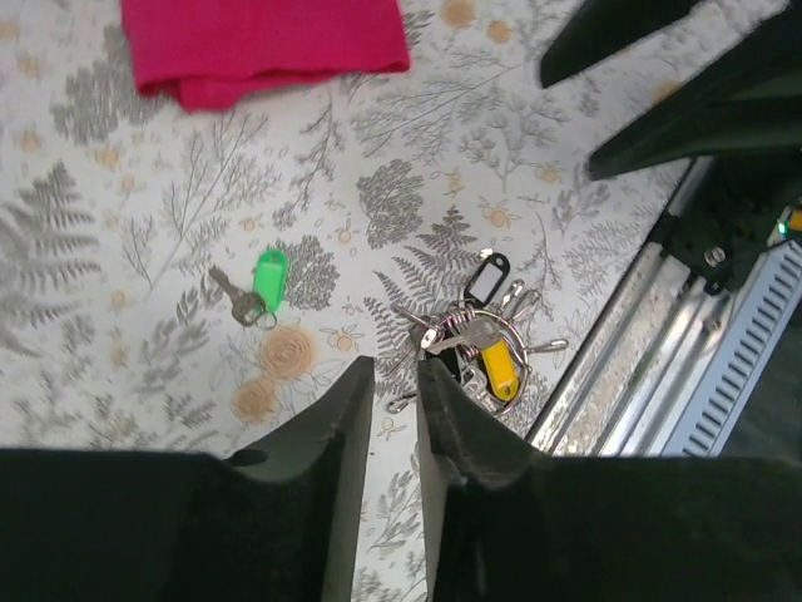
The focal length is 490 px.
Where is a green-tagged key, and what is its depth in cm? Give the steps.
Location: (273, 264)
Opposite edges: (265, 301), (276, 250)
Span in the image = √((276 - 265)² + (301 - 250)²) = 52 px
Real span ≈ 3.9 cm
Depth = focal length · real span / span in the image = 490 · 3.9 / 52 = 36.8 cm
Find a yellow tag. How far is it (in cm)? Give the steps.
Location: (503, 376)
Opposite edges: (493, 345), (509, 400)
Span in the image = √((509 - 493)² + (400 - 345)²) = 57 px
Real span ≈ 4.3 cm
Depth = focal length · real span / span in the image = 490 · 4.3 / 57 = 37.0 cm
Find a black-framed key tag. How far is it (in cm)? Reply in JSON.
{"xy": [491, 275], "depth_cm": 37.5}
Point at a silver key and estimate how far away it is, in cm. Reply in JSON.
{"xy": [480, 332], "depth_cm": 35.9}
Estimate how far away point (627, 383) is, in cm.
37.6
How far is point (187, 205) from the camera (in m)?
0.365
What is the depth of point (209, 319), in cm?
35.4
